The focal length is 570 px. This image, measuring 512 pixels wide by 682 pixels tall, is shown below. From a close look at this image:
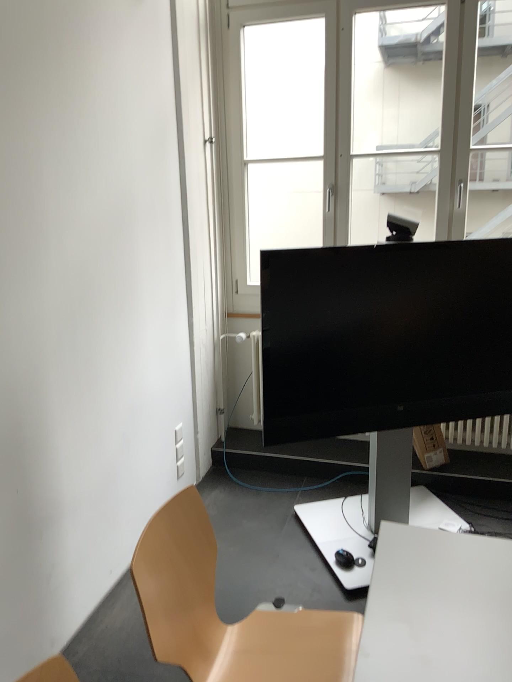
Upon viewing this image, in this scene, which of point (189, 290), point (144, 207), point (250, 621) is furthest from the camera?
point (189, 290)

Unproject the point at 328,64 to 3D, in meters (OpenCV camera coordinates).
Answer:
(0.39, -1.45, 3.05)

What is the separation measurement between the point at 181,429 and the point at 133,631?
3.43 feet

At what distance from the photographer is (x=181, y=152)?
9.47 feet

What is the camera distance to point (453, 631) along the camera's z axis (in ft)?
3.77

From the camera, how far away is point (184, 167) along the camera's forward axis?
292 cm

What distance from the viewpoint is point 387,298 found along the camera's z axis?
2439mm

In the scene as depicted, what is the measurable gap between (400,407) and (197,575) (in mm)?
1376

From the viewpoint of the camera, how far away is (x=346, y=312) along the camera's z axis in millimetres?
2400

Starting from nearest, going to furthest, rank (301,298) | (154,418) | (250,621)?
(250,621) < (301,298) < (154,418)

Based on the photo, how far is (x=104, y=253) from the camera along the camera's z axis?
2242 millimetres

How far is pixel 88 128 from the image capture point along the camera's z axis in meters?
2.08

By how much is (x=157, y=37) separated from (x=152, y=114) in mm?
342

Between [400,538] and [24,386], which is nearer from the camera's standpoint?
[400,538]

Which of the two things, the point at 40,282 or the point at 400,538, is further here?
the point at 40,282

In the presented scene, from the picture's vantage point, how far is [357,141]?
314 centimetres

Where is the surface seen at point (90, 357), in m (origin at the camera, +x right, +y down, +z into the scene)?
(-0.63, 0.09, 2.18)

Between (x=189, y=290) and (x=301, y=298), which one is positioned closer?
(x=301, y=298)

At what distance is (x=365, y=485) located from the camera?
312 centimetres

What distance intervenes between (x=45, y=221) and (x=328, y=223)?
183 cm

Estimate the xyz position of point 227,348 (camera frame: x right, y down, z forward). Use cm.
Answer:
(-18, 10, 361)

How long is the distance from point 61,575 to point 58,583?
0.03 meters

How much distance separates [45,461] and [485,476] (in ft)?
7.39
